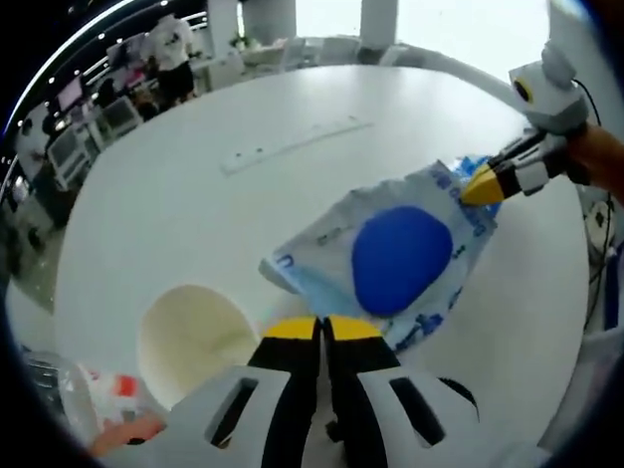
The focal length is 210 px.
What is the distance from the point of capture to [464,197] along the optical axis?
0.165 meters

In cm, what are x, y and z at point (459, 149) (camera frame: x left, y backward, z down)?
(-28.4, -31.2, -16.1)

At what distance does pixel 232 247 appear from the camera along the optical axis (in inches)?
7.92

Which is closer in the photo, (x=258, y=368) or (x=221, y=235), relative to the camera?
(x=258, y=368)

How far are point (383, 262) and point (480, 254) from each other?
0.451ft

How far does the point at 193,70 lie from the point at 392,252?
311.2cm

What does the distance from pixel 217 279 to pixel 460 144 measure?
1.545ft

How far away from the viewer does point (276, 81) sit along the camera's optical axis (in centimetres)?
59.4

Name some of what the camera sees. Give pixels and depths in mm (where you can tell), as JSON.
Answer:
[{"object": "cream cup", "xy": [193, 337]}, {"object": "blue-and-white packet", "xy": [402, 257], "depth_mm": 155}, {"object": "white counter", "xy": [193, 202], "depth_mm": 242}]

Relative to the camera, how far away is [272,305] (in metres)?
0.166

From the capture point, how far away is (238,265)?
189mm

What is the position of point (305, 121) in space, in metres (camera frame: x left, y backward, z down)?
(0.015, -0.359, -0.210)

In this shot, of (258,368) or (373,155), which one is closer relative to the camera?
(258,368)

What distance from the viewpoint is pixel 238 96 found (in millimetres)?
513

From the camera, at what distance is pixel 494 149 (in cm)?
33.0

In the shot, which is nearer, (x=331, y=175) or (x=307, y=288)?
(x=307, y=288)

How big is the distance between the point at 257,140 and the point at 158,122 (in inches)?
19.06

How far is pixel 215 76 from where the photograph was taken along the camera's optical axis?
194.2 centimetres
